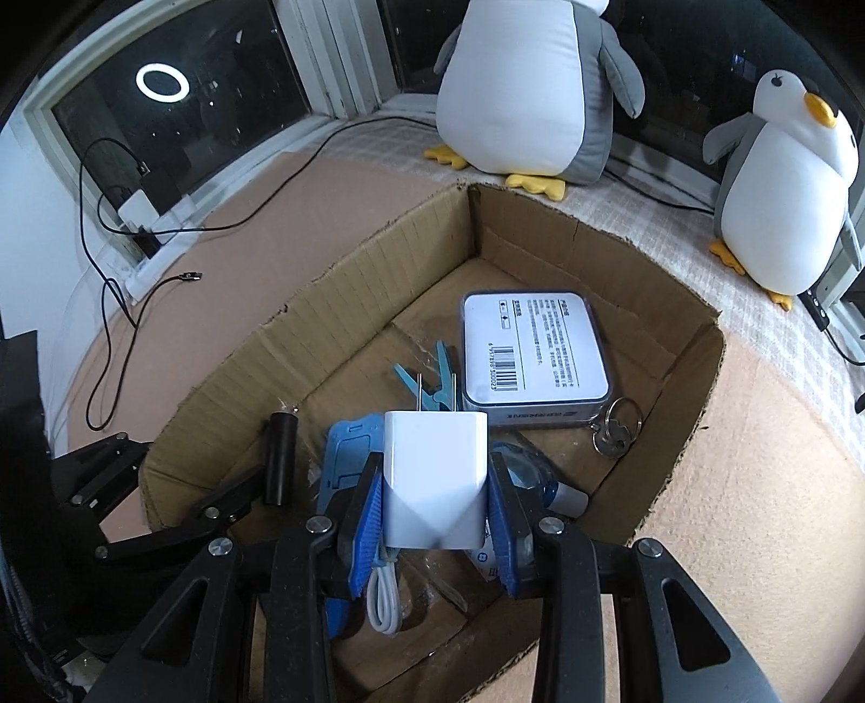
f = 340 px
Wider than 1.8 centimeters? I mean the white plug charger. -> yes
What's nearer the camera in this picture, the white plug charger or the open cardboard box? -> white plug charger
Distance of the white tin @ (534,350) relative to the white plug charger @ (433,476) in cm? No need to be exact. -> 8
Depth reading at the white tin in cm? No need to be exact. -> 15
